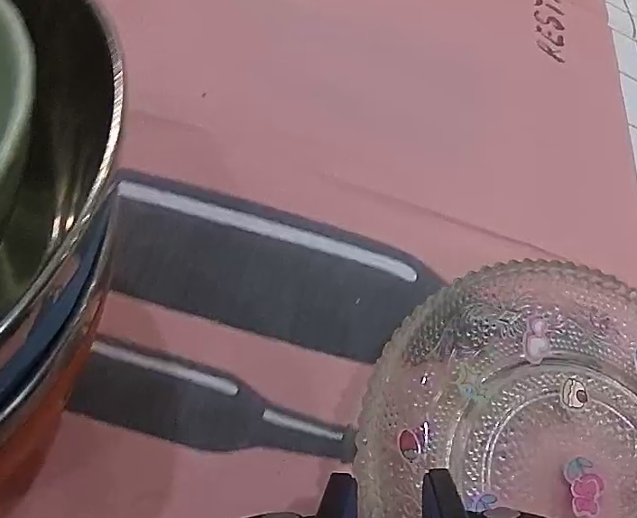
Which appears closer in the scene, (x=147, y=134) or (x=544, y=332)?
(x=544, y=332)

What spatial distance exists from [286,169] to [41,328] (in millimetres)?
146

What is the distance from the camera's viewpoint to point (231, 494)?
0.166m

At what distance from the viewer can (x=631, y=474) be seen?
0.184 metres

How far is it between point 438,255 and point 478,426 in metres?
0.069

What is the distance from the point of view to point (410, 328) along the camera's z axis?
183mm

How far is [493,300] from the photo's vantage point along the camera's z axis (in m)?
0.195

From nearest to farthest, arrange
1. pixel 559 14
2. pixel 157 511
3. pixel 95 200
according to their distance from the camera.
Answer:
1. pixel 95 200
2. pixel 157 511
3. pixel 559 14

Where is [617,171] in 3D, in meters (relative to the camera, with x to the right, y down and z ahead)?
(0.137, -0.043, 0.289)

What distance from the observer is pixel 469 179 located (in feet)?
0.842

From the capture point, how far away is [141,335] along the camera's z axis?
18.6cm

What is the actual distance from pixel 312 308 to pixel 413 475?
0.203 ft

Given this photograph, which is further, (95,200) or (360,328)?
(360,328)

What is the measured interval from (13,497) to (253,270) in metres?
0.099

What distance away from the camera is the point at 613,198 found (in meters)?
0.277

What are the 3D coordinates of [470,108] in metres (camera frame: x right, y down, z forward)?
(0.065, -0.066, 0.283)

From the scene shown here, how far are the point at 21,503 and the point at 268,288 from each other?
96mm

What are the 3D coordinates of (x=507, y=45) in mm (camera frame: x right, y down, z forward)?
(94, -111, 323)

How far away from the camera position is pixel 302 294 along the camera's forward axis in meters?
0.207

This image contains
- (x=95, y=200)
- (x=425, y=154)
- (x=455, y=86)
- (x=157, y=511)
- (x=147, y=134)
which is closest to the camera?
(x=95, y=200)

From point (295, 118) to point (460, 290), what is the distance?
9.9cm

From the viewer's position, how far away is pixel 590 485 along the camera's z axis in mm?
181

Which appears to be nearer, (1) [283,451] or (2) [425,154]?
(1) [283,451]
